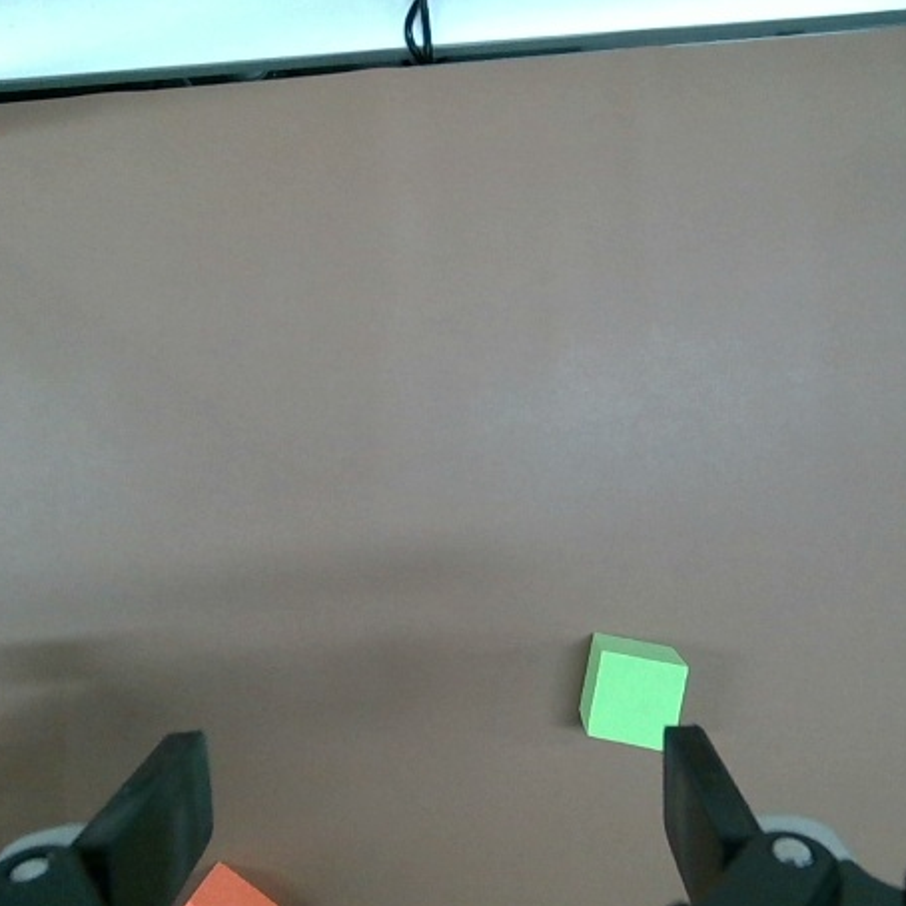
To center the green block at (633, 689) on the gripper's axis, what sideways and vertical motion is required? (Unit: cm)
Right by 11.2 centimetres / down by 14.0 centimetres
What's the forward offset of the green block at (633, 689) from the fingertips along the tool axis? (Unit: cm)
34.9 centimetres
